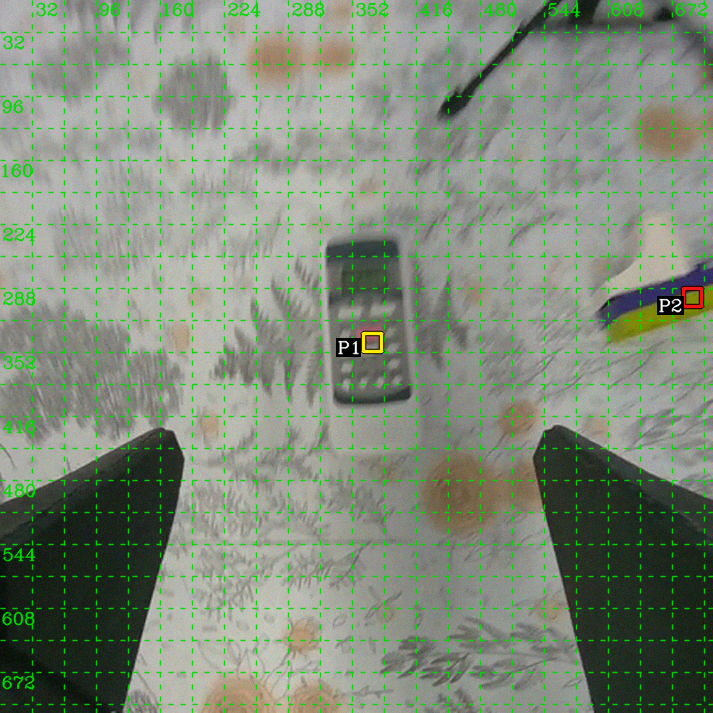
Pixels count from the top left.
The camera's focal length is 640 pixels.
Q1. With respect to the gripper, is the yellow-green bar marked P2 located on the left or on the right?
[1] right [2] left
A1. 1

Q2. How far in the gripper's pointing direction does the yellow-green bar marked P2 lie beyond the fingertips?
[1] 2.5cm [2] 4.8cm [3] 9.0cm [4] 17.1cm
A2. 4

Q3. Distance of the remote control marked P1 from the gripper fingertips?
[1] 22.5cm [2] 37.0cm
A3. 1

